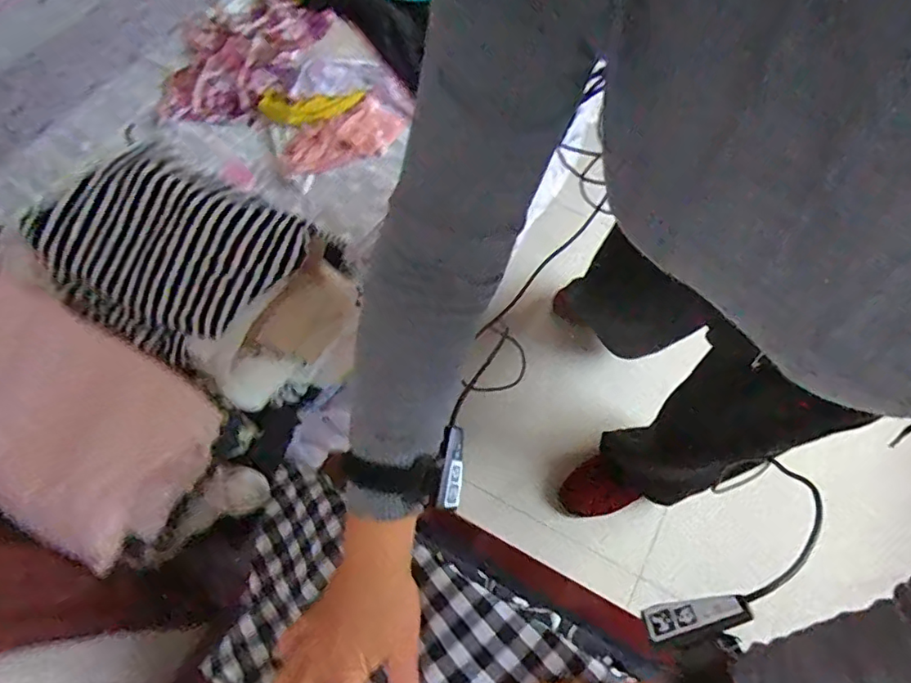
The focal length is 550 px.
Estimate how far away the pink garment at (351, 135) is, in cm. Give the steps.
Opposite edges: (283, 170), (400, 114)
Real size ~ 23.4 cm
Apparent size = sqrt((400 - 283)**2 + (170 - 114)**2) = 130 px
Depth = focal length * real size / apparent size = 550 * 23.4 / 130 = 99.0 cm
